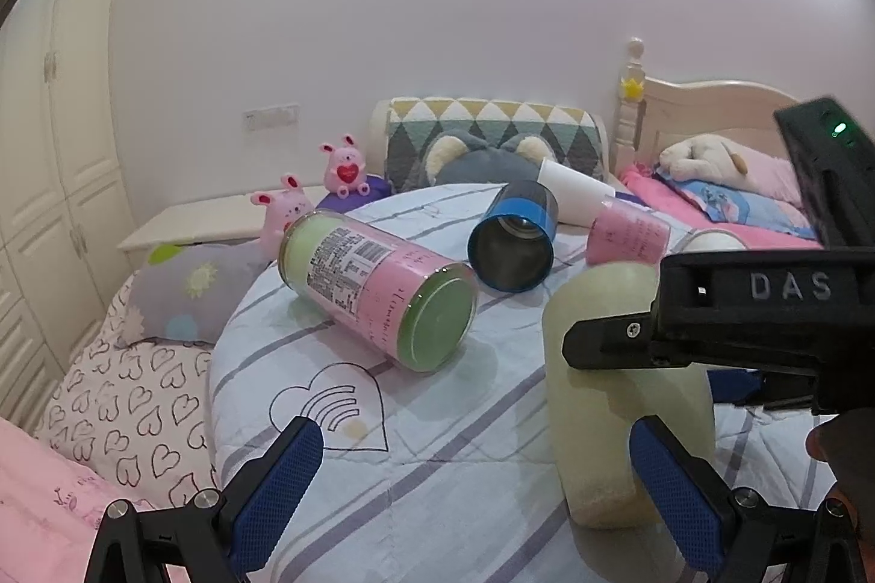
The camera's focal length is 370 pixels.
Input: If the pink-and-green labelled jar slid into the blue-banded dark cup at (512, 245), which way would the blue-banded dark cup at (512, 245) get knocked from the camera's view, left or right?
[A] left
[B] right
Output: [B] right
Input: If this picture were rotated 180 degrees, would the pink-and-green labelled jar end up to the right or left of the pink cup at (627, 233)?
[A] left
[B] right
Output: [B] right
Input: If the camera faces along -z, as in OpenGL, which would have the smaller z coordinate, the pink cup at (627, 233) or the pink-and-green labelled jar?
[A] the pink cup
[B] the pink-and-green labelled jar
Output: [A] the pink cup
